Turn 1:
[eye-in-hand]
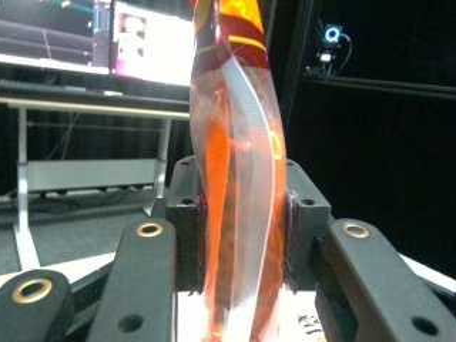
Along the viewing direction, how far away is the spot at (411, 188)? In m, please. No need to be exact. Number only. 1.2
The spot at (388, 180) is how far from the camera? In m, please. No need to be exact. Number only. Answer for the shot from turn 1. 1.2
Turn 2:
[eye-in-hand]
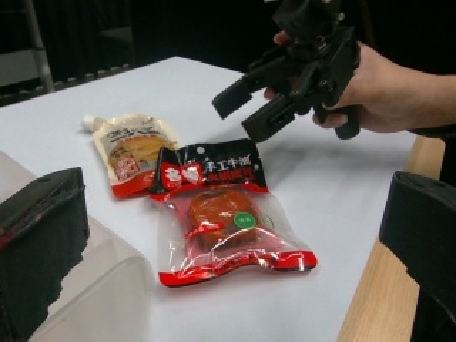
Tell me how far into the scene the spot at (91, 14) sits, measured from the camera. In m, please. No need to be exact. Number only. 2.2
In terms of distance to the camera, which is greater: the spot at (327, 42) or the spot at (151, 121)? spot at (151, 121)
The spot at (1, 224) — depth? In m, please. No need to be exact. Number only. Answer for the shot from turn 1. 1.5
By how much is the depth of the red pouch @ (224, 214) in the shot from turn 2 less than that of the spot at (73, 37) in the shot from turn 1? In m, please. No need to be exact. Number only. 1.1
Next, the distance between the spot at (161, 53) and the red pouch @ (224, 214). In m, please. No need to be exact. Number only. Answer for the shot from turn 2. 1.5
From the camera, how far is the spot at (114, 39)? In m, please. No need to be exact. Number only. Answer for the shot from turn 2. 1.7
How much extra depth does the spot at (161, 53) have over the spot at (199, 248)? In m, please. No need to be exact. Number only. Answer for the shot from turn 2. 1.3
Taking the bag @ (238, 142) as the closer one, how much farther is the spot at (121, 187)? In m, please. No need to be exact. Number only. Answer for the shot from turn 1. 2.2
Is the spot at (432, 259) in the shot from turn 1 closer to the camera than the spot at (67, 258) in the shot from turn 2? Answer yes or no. No
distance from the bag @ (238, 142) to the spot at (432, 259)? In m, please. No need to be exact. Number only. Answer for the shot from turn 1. 1.3
